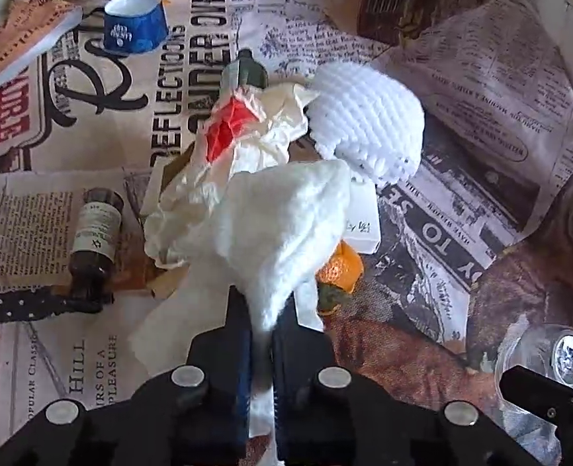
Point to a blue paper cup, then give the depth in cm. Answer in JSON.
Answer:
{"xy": [133, 20], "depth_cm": 31.8}

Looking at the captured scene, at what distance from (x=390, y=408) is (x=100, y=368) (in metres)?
0.18

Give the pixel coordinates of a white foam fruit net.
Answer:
[367, 119]

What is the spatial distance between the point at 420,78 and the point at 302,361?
348 mm

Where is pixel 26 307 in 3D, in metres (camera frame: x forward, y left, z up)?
(0.205, 0.153, -0.047)

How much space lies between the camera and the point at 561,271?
10.58 inches

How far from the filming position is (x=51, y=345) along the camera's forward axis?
197 mm

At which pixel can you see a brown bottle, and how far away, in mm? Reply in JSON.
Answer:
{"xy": [96, 232], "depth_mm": 213}

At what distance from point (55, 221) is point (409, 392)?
244 mm

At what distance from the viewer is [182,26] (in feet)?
1.24

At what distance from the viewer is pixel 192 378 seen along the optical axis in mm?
76

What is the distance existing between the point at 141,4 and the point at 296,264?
33.9 cm

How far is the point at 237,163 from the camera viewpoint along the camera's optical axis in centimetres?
16.9

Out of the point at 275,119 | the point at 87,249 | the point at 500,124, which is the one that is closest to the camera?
the point at 275,119

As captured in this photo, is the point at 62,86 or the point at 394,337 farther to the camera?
the point at 62,86

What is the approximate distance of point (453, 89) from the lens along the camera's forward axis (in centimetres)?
33.3

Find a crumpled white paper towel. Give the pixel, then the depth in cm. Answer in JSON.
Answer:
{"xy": [288, 225], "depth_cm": 11.9}

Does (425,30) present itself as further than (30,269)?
Yes

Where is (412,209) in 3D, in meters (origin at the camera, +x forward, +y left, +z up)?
(0.287, -0.091, 0.016)

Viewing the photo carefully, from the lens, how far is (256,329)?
0.337ft

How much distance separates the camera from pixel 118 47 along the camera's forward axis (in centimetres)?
33.7
